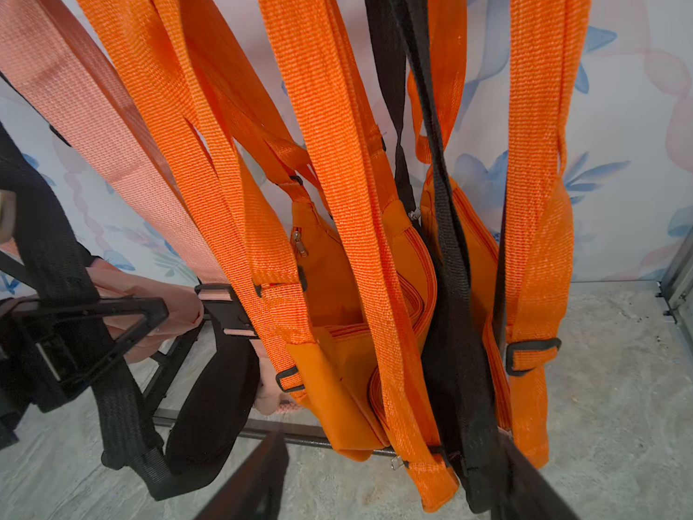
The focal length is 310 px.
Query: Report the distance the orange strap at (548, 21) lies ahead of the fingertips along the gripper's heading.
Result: 7.4 cm
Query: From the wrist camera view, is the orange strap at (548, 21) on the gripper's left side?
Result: no
